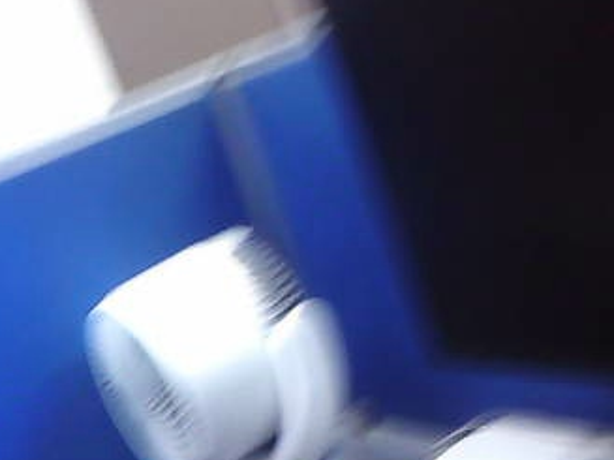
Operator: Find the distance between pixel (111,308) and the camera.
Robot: The depth is 77.4 centimeters.
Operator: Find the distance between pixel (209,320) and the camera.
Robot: The depth is 74.7 centimeters.
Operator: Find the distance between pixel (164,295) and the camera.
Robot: The depth is 76.1 centimeters.
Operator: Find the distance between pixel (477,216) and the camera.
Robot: The depth is 57.5 centimeters.
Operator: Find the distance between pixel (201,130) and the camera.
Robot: The depth is 92.2 centimeters.
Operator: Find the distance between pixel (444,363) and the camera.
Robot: The depth is 67.1 centimeters.
